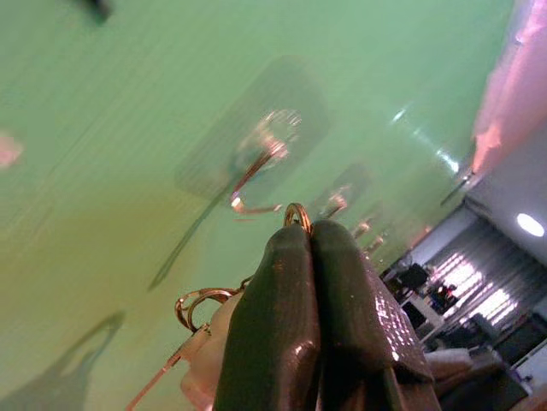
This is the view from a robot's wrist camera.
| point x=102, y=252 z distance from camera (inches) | 5 |
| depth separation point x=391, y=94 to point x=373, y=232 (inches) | 7 |
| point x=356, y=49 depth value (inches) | 5 |
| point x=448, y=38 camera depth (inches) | 7 |
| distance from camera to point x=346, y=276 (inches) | 3 |
